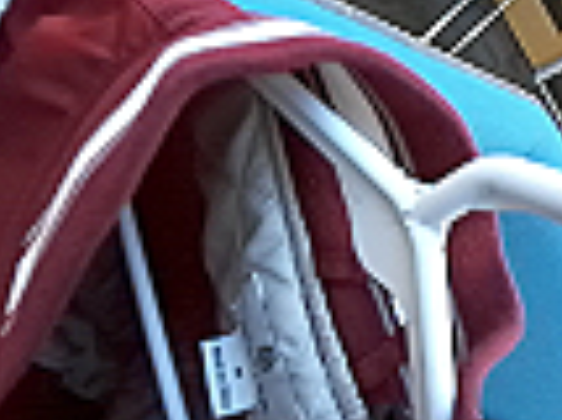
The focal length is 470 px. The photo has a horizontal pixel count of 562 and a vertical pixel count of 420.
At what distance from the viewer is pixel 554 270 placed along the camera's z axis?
0.668 meters

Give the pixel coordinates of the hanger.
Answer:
(422,212)

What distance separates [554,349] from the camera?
2.249ft

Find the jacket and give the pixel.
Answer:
[55,228]

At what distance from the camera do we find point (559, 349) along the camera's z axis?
68.2 cm

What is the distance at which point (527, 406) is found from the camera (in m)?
0.722
